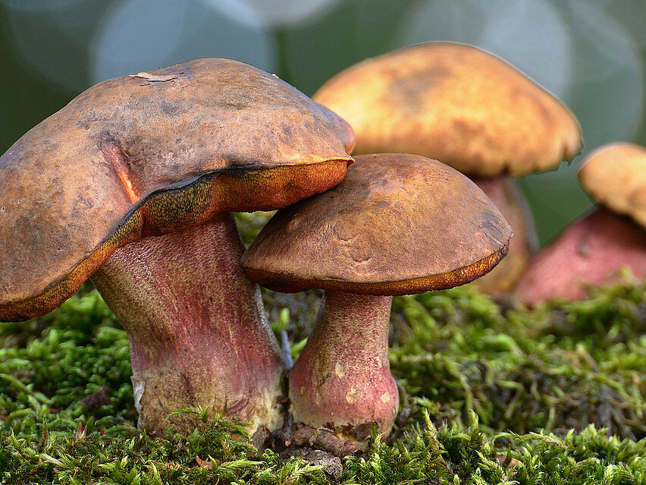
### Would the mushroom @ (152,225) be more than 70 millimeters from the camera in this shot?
Yes

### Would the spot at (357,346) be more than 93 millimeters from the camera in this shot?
Yes

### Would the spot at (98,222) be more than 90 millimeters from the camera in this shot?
Yes

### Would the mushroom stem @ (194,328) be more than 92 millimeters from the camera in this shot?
Yes

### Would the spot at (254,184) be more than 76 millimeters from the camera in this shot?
Yes

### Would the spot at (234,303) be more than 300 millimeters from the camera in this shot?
No

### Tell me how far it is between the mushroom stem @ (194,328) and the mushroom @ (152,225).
Approximately 43 millimeters

